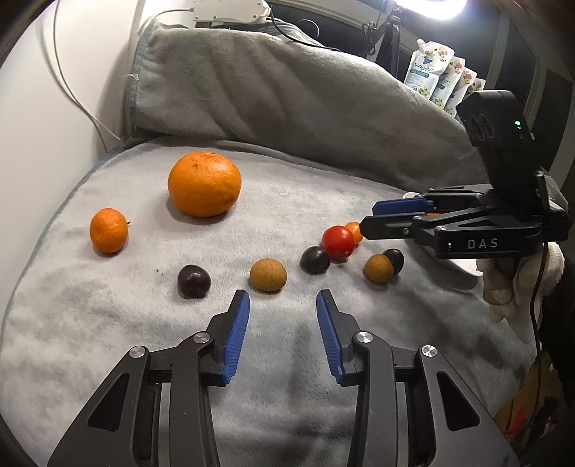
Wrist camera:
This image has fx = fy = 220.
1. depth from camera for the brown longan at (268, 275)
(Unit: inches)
6.1 in.
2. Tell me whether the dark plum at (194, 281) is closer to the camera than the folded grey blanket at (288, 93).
Yep.
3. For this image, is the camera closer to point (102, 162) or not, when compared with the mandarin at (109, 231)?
Nope.
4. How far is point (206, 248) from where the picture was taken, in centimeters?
17.8 cm.
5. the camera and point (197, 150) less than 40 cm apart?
Yep.
